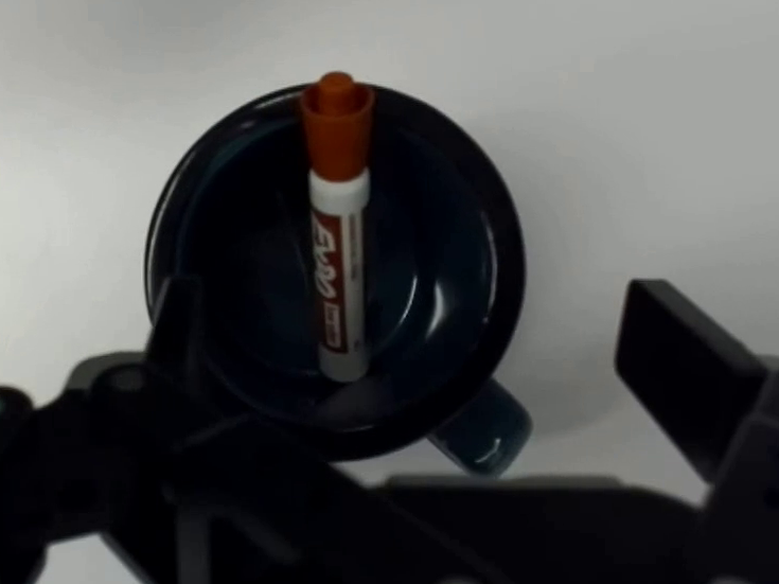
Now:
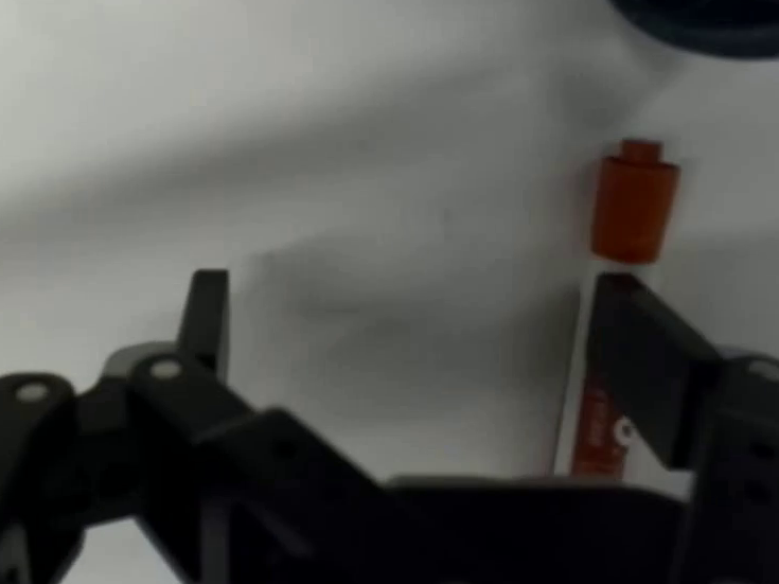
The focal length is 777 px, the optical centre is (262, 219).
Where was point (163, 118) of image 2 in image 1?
hidden
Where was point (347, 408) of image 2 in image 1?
out of view
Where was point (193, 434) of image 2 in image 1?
on the gripper
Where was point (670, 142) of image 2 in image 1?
hidden
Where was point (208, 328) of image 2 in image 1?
on the gripper
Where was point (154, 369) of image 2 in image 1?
on the gripper
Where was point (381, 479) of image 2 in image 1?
on the gripper
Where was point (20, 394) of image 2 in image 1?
on the gripper
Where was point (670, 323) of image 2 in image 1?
on the gripper
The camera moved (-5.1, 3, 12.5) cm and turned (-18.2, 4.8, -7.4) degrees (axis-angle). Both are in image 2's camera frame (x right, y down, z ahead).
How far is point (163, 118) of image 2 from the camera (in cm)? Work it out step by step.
In image 1: hidden, so can't triangulate
Depth ≈ 17.7 cm
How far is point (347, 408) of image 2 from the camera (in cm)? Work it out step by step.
In image 1: out of view, so can't triangulate
Depth ≈ 19.9 cm
